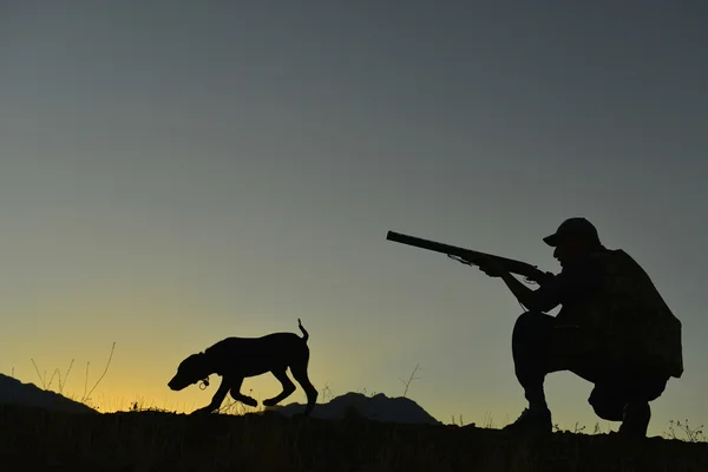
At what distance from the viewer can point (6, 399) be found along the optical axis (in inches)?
395

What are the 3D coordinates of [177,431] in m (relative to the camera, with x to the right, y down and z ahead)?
(-1.64, 1.81, 8.11)

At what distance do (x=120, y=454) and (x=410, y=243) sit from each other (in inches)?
247

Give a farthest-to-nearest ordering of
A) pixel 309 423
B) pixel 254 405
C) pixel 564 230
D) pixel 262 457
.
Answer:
pixel 254 405 → pixel 564 230 → pixel 309 423 → pixel 262 457

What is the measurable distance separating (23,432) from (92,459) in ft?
3.34

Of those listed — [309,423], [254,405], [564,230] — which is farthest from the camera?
[254,405]

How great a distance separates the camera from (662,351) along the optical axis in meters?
9.65

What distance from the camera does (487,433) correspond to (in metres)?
8.79

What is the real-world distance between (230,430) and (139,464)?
1.21 meters

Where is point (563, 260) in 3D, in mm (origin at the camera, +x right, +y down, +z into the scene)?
(2528, 292, 10547)

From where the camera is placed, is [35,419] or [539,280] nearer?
[35,419]

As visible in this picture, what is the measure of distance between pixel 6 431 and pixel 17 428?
0.50ft

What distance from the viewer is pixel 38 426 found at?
805cm

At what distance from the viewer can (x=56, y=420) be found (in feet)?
27.0

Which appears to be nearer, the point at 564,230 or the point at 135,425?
the point at 135,425

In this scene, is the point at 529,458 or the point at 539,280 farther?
the point at 539,280

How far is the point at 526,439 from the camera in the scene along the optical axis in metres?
8.50

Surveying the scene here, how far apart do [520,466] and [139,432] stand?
3.33 meters

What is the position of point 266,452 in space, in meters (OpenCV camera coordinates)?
(-0.74, 1.83, 7.38)

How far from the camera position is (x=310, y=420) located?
9.02 m

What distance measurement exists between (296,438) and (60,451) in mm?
2032

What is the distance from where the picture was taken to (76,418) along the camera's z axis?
8.51 metres

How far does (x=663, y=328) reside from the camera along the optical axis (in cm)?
978
